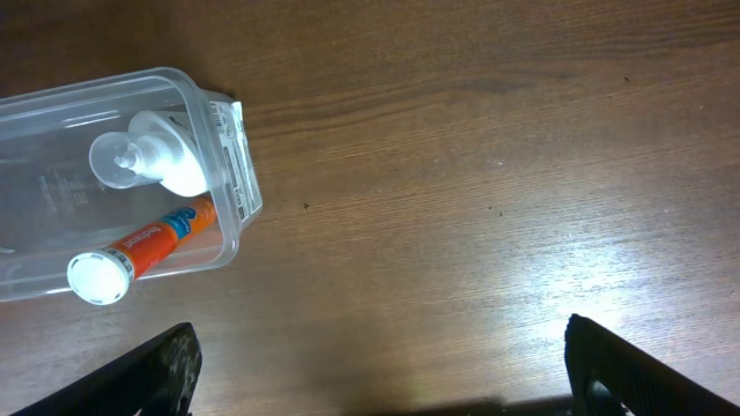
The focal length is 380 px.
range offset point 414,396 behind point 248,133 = 0.057 m
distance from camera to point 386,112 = 0.321 m
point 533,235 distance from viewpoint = 0.339 m
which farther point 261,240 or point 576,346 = Point 261,240
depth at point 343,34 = 0.307 m
